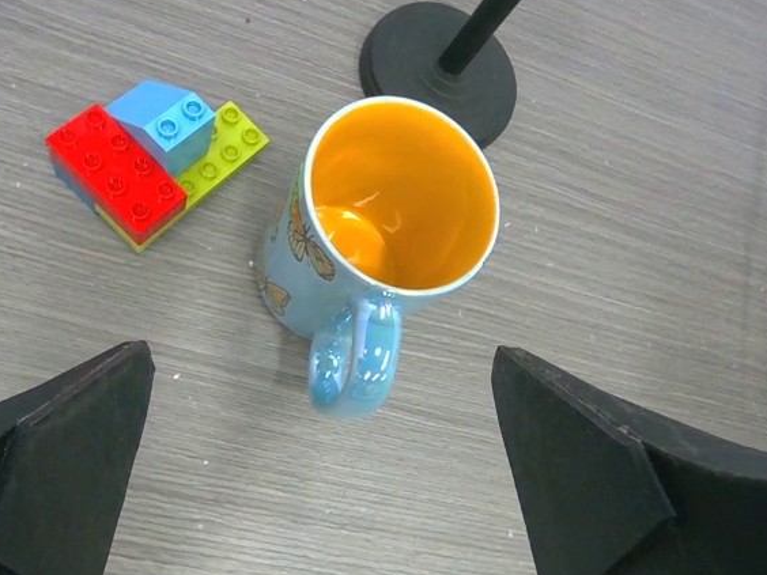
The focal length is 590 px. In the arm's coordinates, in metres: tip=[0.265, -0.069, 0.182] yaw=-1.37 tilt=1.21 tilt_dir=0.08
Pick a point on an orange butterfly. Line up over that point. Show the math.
Orange butterfly: pixel (303, 248)
Where the gripper would land: (225, 421)
Gap right in the picture ≈ 0.013 m
Gap up in the picture ≈ 0.059 m
Picture right, in the arm's axes = (cos(yaw), sin(yaw)) = (cos(-1.37), sin(-1.37)) = (0.199, -0.980)
Picture up, in the arm's axes = (-sin(yaw), cos(yaw)) = (0.980, 0.199)
Move = gap right · picture right + gap up · picture up = 0.013 · (0.199, -0.980) + 0.059 · (0.980, 0.199) = (0.060, -0.001) m
Goal = tip + move = (0.265, -0.069) + (0.060, -0.001) = (0.325, -0.070) m
Length of the move = √(0.060² + (-0.001)²) = 0.060 m
Lined up before the move (within 0.02 m)? 0.060 ≥ 0.02, so no
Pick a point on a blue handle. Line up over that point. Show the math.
Blue handle: pixel (356, 343)
Where the gripper would land: (225, 421)
Gap right in the picture ≈ 0.035 m
Gap up in the picture ≈ 0.022 m
Picture right, in the arm's axes = (cos(yaw), sin(yaw)) = (cos(-1.37), sin(-1.37)) = (0.199, -0.980)
Picture up, in the arm's axes = (-sin(yaw), cos(yaw)) = (0.980, 0.199)
Move = gap right · picture right + gap up · picture up = 0.035 · (0.199, -0.980) + 0.022 · (0.980, 0.199) = (0.029, -0.030) m
Goal = tip + move = (0.265, -0.069) + (0.029, -0.030) = (0.294, -0.099) m
Length of the move = √(0.029² + (-0.030)²) = 0.042 m
Lined up before the move (within 0.02 m)? 0.042 ≥ 0.02, so no
